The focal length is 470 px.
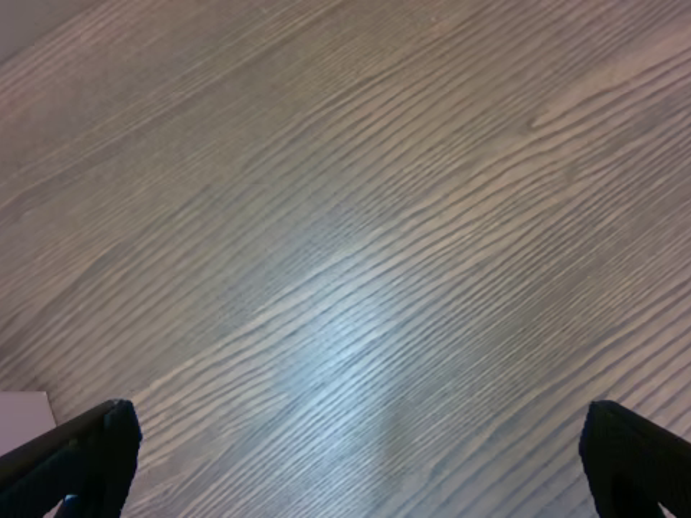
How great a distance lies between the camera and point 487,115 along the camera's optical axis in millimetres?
387

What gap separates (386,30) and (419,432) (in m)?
0.344

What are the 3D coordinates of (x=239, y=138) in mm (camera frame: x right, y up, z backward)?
(-93, 106, -412)

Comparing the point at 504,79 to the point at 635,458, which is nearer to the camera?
the point at 635,458

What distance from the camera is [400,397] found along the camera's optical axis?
336 mm

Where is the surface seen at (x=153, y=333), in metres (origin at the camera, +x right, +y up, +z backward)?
(-0.153, -0.059, -0.374)

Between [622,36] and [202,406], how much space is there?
18.07 inches

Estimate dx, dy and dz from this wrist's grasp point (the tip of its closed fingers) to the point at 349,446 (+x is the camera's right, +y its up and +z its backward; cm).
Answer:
(0.1, -9.9, -23.7)

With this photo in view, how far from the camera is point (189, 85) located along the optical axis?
1.428 ft

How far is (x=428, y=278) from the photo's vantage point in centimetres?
35.7

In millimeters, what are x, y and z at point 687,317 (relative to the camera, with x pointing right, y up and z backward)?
(242, -41, -324)

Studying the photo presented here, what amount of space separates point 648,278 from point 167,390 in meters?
0.369

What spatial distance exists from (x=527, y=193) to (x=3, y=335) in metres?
0.445

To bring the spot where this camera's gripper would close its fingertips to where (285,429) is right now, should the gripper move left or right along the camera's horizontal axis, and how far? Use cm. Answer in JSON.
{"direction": "left", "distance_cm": 4.5}

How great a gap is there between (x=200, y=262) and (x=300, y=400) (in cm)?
13.8

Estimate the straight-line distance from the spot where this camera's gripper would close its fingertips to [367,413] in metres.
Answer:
0.254

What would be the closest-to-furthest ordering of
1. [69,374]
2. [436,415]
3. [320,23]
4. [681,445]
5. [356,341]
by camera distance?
[681,445] → [436,415] → [356,341] → [69,374] → [320,23]

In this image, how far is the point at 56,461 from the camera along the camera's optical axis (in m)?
0.072

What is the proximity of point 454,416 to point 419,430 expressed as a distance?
26mm

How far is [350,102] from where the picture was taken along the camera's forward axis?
0.407m

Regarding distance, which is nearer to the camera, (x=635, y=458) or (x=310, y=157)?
(x=635, y=458)

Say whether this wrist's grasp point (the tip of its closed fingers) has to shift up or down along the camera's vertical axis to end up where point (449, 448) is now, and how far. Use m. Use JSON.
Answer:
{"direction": "down", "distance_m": 0.097}

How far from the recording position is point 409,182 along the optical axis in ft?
1.246

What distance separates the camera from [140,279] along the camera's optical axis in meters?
0.388

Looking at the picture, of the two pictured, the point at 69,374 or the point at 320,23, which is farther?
the point at 320,23

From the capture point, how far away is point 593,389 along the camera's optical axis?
0.320 m

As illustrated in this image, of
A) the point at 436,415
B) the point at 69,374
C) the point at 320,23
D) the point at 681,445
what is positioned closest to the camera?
the point at 681,445
